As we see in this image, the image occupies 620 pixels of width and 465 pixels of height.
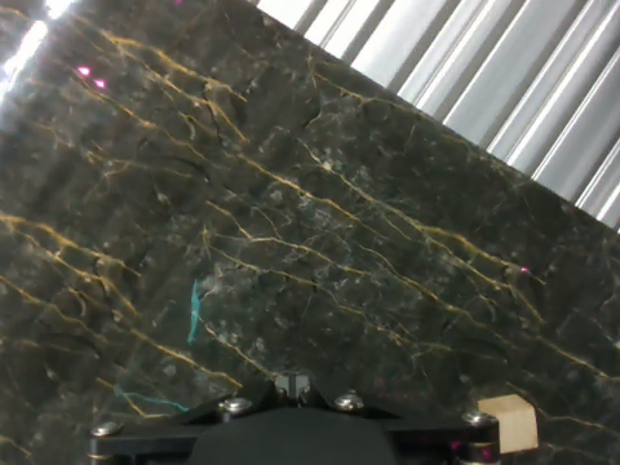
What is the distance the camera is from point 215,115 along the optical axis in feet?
1.31

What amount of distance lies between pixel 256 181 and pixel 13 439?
25.1 cm

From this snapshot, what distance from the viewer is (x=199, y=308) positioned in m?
0.41

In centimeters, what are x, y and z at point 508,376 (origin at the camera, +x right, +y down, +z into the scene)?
(14.2, 10.3, 42.2)

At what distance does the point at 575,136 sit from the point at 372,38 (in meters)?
0.16

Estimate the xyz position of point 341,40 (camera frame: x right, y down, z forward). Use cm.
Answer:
(2.2, -13.2, 40.3)

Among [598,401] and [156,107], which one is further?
[598,401]

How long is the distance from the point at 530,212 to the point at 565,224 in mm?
26

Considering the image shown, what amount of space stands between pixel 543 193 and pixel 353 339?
16.8 cm

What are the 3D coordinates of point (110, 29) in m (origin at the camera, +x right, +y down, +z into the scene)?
(-0.135, -0.138, 0.395)

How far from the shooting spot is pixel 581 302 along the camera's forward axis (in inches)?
16.53

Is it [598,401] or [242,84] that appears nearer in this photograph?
[242,84]

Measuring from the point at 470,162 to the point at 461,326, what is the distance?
11.6 centimetres

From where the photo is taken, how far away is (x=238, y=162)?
404 mm

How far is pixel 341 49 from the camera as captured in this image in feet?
1.32

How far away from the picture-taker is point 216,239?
0.41 m

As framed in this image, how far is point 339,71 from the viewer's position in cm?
40.2

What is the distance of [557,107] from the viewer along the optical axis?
41.3 cm

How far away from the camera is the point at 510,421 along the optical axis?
1.298 ft

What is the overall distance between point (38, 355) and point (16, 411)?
0.04 meters
